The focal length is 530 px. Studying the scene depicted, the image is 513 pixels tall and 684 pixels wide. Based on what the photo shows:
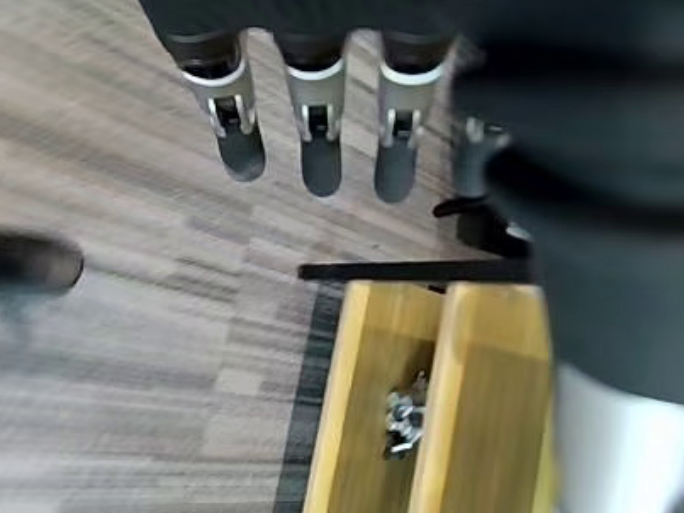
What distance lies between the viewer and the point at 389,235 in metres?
0.883

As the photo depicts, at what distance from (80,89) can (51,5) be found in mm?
86

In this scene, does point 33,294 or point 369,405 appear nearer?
point 33,294

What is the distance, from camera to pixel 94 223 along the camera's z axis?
0.632m

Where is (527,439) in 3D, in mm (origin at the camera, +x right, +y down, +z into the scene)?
(235, 233, 647)

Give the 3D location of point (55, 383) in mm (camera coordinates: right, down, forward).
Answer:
(-308, 138, 608)

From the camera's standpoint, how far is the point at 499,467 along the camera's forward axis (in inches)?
24.15

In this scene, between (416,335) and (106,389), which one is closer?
(106,389)

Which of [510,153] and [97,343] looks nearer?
[510,153]

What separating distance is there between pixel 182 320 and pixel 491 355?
0.384 m

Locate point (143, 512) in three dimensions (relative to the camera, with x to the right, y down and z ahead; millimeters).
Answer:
(-237, 309, 660)

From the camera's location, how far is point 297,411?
2.564 feet

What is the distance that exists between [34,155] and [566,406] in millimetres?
642

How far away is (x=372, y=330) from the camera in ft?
2.405

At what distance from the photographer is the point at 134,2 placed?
658 millimetres

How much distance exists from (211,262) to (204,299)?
0.049 meters

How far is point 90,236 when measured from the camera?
2.069ft

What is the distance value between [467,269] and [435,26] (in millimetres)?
464

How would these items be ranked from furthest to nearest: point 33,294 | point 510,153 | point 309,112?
point 33,294, point 309,112, point 510,153

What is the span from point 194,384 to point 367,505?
285 millimetres

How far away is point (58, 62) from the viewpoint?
0.613 meters

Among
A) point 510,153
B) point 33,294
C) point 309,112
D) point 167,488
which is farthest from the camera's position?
point 167,488

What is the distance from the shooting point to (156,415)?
26.37 inches
